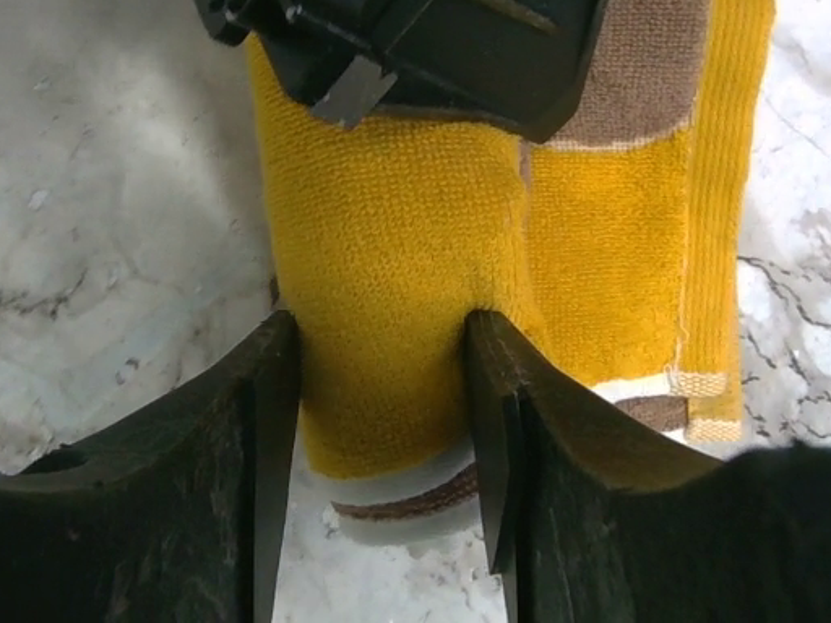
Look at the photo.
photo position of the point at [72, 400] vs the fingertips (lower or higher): lower
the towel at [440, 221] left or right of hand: right
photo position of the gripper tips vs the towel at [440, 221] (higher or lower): lower
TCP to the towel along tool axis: 0.7 cm
